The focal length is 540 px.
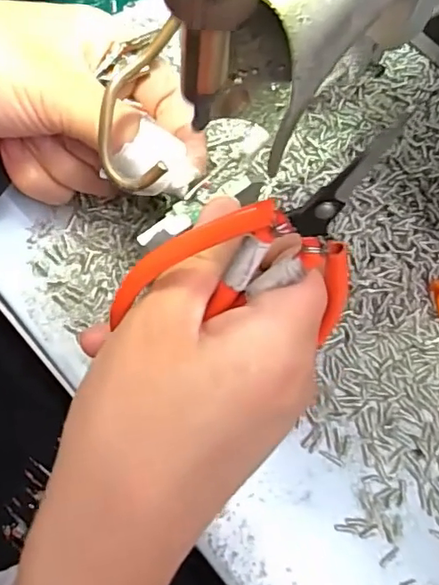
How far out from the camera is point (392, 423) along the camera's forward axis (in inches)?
8.36

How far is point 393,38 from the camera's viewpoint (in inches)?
6.13

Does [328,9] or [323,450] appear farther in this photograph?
[323,450]

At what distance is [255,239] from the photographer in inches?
6.00

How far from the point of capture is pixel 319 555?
19.7 centimetres

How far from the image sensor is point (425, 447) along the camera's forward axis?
0.21 meters

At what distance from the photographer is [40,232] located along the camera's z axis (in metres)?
0.23

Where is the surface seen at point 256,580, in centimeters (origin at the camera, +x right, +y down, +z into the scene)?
(1.3, 10.0, 19.3)

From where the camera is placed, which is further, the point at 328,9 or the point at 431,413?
the point at 431,413

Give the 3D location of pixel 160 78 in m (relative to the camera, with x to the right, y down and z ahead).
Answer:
(-0.022, -0.080, 0.201)

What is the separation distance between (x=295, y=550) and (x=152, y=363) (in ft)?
0.32

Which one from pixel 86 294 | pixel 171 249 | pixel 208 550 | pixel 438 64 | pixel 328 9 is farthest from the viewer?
pixel 438 64

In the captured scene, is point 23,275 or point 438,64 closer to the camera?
point 23,275

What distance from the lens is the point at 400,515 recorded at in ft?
0.67

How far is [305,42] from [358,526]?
0.543ft

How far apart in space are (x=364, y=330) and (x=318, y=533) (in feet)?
0.26

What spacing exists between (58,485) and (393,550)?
124mm

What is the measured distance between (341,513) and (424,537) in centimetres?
3.1

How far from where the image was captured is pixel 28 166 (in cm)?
19.8

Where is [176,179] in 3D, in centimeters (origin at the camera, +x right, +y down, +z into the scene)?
(-1.4, -3.8, 18.3)

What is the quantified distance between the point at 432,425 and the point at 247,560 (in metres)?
0.09

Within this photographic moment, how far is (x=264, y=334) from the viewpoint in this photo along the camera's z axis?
0.495 ft

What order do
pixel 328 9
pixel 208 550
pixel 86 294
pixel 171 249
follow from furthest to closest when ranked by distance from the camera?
1. pixel 86 294
2. pixel 208 550
3. pixel 171 249
4. pixel 328 9
